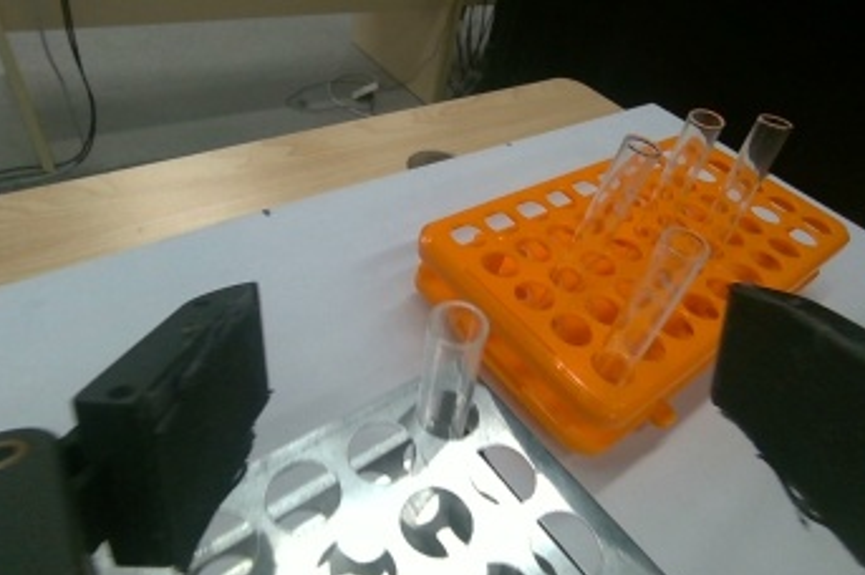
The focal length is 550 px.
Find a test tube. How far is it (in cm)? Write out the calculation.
Location: (457, 324)
Edge pixels: (423, 362), (475, 374)
Apparent size = sqrt((475 - 423)**2 + (374 - 362)**2) = 53 px
Real size ~ 1.4 cm
Depth = focal length * real size / apparent size = 550 * 1.4 / 53 = 14.5 cm
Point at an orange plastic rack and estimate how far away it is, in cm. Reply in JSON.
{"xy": [490, 245], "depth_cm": 25.5}
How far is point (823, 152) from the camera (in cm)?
93.0
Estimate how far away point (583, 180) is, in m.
0.309
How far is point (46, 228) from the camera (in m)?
0.311
